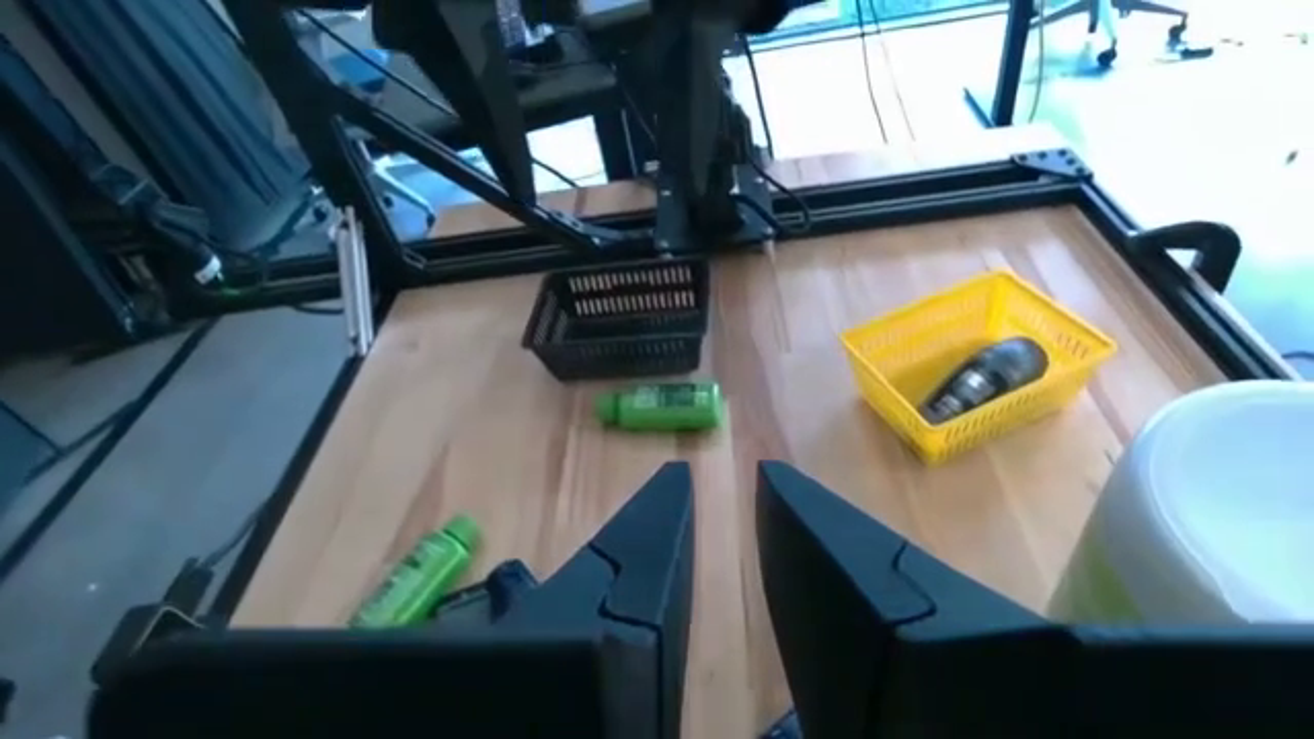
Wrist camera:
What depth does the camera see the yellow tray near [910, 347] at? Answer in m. About 0.52 metres.
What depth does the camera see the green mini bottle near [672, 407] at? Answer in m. About 0.51 metres.
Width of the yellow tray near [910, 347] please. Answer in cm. About 16 centimetres across.
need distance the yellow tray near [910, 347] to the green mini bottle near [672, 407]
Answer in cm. Estimated: 19 centimetres.
